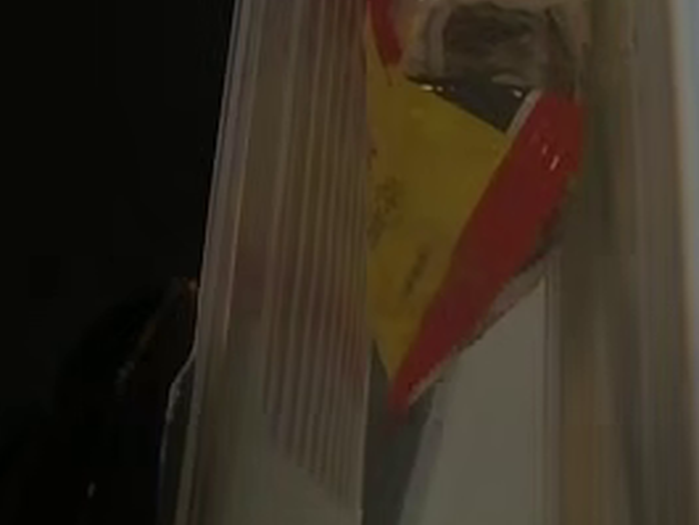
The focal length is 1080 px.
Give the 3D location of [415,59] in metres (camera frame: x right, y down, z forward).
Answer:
(0.008, -0.025, 0.130)

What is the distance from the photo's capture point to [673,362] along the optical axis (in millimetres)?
94

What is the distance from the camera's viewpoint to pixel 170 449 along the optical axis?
0.105 m

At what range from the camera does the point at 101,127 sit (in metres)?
0.305

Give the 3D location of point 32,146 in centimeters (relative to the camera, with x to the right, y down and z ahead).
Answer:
(-8.8, -3.3, 30.2)

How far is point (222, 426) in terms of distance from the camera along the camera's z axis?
0.111 m

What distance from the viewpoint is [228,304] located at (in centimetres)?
11.7

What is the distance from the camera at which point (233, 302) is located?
118 millimetres

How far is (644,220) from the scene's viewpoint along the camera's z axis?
4.13 inches

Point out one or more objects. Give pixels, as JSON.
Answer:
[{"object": "clear plastic container", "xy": [486, 188]}]

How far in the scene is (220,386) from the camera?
0.370 ft
